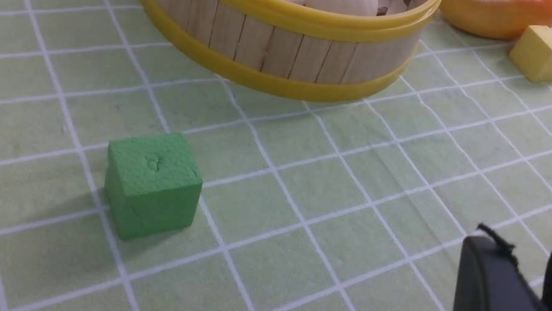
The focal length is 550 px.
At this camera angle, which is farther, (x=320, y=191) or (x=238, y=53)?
(x=238, y=53)

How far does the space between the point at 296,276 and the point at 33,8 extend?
236 millimetres

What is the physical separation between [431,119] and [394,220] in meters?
0.107

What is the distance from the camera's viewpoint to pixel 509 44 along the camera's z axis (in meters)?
0.501

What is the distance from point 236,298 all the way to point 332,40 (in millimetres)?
164

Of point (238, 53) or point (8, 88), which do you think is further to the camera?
point (238, 53)

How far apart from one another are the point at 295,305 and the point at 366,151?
0.123m

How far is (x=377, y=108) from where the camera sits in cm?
38.3

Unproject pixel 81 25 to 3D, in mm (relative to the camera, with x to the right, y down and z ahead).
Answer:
(-122, -82, 356)

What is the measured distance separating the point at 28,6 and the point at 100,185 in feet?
0.483

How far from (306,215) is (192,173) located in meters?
0.075

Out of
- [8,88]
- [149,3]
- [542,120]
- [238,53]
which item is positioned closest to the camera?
[8,88]

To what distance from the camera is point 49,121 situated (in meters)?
0.299

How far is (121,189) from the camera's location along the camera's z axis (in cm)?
24.8

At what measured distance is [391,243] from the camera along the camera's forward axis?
30.6 cm

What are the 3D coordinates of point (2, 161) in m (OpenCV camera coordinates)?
(-0.131, 0.003, 0.276)

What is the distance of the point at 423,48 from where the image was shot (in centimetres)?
45.6

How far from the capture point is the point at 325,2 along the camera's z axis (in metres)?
0.367

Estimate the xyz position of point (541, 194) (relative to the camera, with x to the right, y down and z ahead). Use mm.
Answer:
(181, 27, 369)

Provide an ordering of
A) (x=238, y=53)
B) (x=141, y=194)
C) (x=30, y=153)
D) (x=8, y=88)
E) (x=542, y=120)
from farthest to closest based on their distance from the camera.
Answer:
(x=542, y=120), (x=238, y=53), (x=8, y=88), (x=30, y=153), (x=141, y=194)

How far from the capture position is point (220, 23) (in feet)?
1.112

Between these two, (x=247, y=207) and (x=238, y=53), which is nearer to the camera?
(x=247, y=207)

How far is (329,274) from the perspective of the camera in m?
0.282
